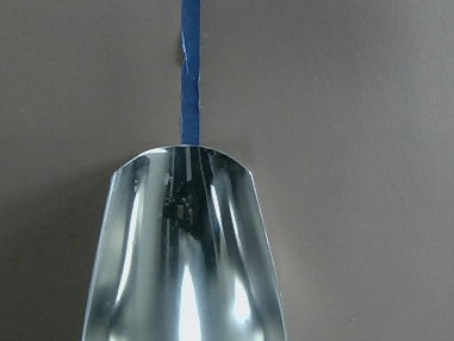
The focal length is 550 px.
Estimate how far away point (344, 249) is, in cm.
30.3
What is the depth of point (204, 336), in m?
0.272
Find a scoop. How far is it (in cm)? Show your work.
Pixel: (184, 336)
Edges: (91, 285), (277, 285)
Span in pixels = 277 - 91 = 186 px
Actual span ≈ 9.2 cm
Depth = focal length * actual span / span in pixels = 550 * 9.2 / 186 = 27.2 cm
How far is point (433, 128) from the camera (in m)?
0.303
